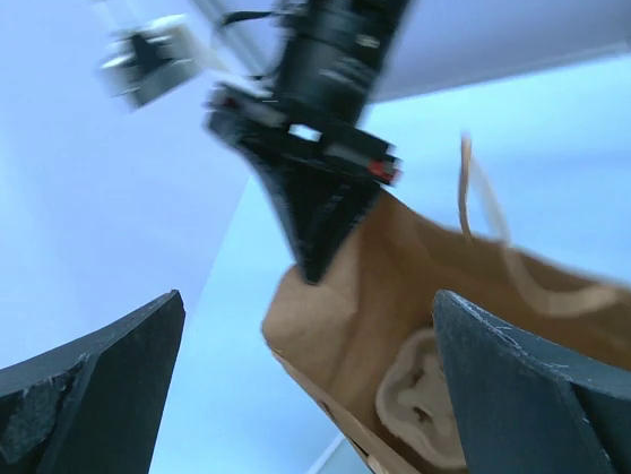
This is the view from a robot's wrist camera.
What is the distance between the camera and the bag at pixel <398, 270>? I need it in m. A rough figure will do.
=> 0.32 m
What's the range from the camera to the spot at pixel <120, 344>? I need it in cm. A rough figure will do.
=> 10 cm
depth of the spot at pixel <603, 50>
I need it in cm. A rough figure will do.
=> 62 cm
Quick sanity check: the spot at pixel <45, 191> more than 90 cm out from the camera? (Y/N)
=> N
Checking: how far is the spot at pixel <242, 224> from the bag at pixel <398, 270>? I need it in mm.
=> 581 mm
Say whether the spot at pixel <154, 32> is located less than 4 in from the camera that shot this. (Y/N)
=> N
